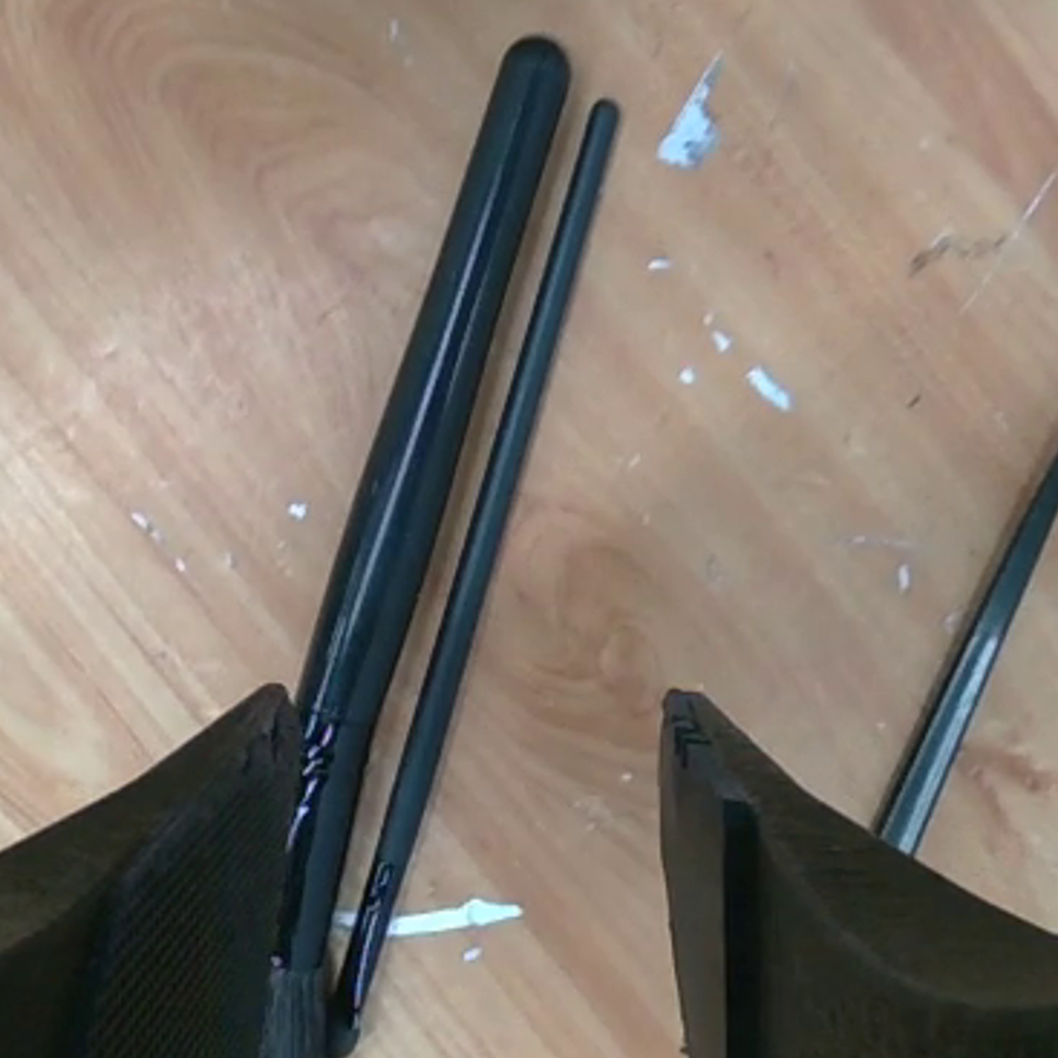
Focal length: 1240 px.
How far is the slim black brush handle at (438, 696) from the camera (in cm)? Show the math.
Physical span ≈ 16.4 cm
Edge pixels: (334, 1057), (611, 104)
Apparent span = √((611 − 334)² + (1057 − 104)²) = 992 px
Depth = focal length × physical span / apparent span = 1240 × 16.4 / 992 = 20.5 cm
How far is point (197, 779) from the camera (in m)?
0.109
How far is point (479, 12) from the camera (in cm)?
19.0
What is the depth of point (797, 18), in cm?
19.0
